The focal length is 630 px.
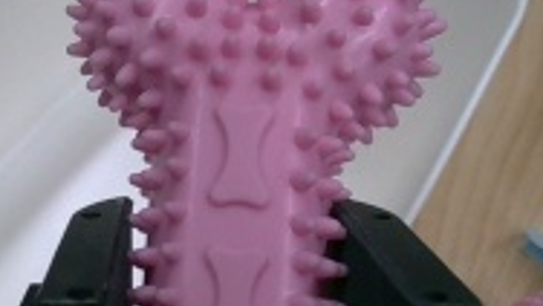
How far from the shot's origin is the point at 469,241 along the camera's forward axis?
1.044 ft

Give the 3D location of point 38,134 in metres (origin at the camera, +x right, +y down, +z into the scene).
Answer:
(-0.116, -0.010, 0.301)

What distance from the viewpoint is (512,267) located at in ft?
1.033

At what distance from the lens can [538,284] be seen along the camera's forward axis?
0.312 metres

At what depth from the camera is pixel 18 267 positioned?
271 mm

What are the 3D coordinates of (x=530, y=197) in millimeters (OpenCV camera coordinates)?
(126, 23, 335)

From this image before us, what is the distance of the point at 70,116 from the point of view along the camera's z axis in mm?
310

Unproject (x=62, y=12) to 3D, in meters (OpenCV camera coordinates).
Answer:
(-0.097, -0.065, 0.284)

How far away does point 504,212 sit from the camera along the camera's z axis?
329mm

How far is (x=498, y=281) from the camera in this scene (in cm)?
31.0

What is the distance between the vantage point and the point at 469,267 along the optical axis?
0.311m

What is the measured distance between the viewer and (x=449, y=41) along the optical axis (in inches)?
9.45
